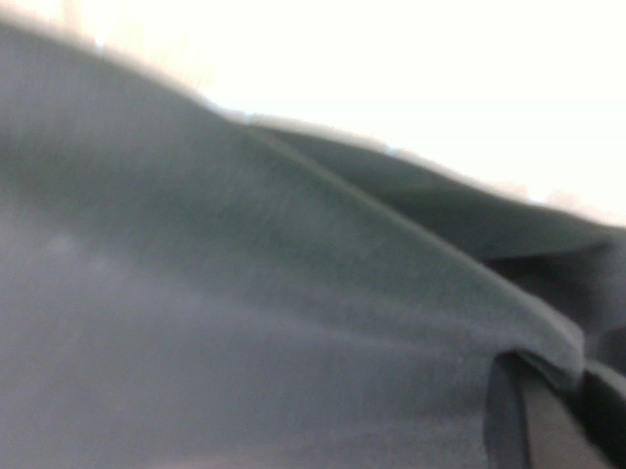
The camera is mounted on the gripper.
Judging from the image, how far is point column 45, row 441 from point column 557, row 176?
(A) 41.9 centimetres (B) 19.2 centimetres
B
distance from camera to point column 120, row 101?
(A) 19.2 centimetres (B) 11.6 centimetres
A
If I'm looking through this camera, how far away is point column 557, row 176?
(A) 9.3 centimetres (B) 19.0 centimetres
B
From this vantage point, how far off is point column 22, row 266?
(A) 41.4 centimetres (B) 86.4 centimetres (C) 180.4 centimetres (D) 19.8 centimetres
D
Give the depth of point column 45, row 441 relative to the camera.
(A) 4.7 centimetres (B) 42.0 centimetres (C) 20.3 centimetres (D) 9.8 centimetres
C
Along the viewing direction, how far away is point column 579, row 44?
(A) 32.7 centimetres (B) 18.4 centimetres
B
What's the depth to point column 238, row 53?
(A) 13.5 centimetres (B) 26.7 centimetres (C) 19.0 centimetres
C
